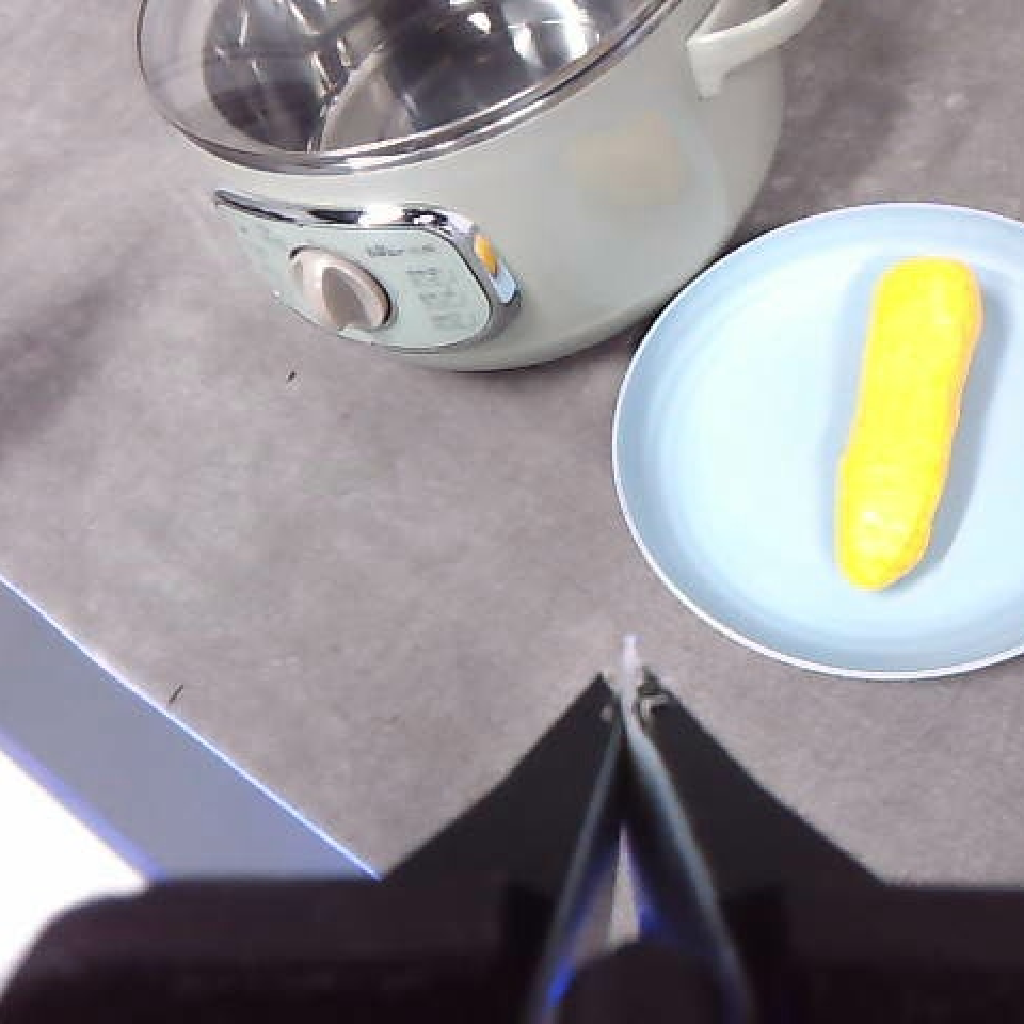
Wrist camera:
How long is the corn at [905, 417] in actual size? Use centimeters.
12.9 centimeters
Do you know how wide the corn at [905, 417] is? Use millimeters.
36 millimeters
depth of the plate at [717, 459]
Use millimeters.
383 millimeters
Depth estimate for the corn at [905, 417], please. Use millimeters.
336 millimeters
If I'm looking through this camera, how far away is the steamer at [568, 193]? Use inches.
13.3 inches
